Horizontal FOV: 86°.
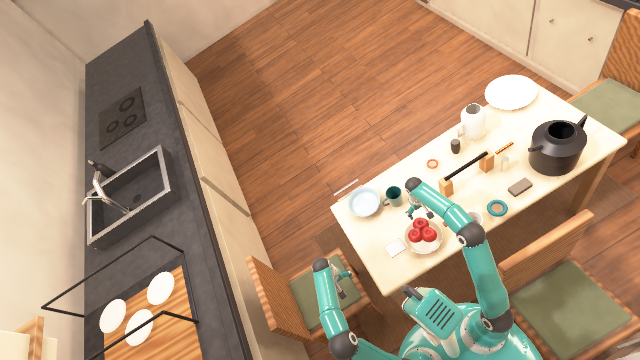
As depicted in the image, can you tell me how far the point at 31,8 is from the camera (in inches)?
155.71

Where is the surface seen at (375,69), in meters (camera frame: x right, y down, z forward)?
(0.574, -1.143, 3.565)

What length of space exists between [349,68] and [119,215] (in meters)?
2.606

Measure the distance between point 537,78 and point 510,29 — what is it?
0.456 m

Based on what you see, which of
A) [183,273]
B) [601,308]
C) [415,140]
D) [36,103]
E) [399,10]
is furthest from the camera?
[399,10]

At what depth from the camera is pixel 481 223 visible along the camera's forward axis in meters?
1.554

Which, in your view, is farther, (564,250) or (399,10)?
(399,10)

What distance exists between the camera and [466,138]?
1.894 meters

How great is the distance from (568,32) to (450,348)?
7.628 ft

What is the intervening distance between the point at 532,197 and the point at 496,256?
0.751 metres

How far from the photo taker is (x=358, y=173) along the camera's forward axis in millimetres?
2978

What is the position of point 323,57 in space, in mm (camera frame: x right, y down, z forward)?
(40, -1413, 3977)

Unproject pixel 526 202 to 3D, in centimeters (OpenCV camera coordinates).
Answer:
(97.3, 10.6, 162.3)

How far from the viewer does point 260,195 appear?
324.9cm

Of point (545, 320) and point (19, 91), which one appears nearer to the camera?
point (545, 320)

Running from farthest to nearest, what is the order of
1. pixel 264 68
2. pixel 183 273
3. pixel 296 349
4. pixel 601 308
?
pixel 264 68 → pixel 296 349 → pixel 183 273 → pixel 601 308

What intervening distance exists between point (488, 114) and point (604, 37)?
965 mm

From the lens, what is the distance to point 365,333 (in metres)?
2.284

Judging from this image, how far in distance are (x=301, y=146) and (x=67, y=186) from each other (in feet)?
6.706

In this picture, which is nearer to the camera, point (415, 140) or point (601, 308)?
point (601, 308)

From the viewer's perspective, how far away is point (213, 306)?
1754 millimetres

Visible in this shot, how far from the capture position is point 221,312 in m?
1.686

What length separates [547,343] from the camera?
153.8 centimetres
